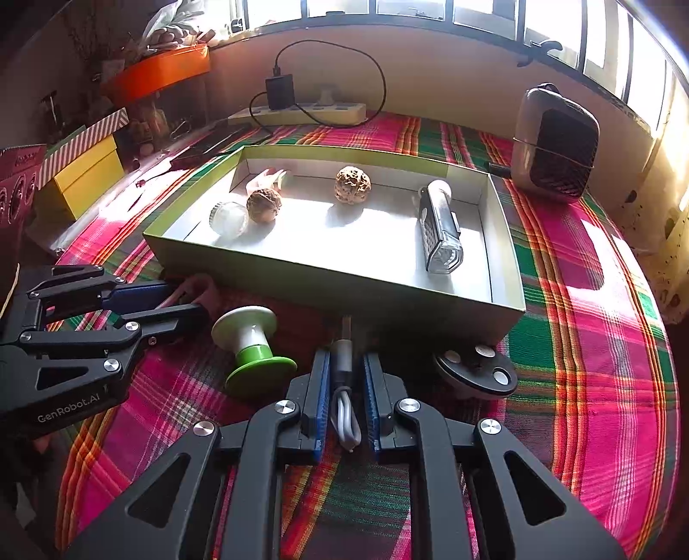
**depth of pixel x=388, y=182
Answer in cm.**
22.7 centimetres

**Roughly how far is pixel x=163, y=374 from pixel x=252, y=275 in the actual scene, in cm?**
8.1 centimetres

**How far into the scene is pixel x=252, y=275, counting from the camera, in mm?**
142 millimetres

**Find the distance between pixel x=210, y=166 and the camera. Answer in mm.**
293 millimetres

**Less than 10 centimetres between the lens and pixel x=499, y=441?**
yes

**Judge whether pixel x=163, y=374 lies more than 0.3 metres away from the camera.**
no

